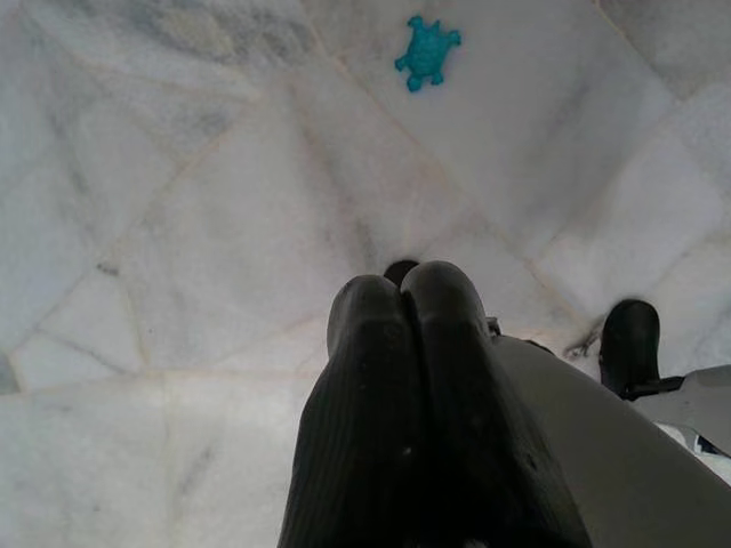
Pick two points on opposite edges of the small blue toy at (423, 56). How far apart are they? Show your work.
Physical span ~ 8.9 cm
Opposite edges: (409, 88), (439, 21)
Apparent span = sqrt((439 - 409)**2 + (88 - 21)**2) = 73 px
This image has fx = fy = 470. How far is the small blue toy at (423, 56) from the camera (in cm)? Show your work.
Distance from the camera = focal length * physical span / apparent span = 470 * 8.9 / 73 = 57.3 cm
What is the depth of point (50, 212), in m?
0.642
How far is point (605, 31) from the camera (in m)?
0.587
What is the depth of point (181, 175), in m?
0.625
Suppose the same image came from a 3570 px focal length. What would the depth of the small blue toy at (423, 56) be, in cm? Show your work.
Distance from the camera = focal length * physical span / apparent span = 3570 * 8.9 / 73 = 435.2 cm
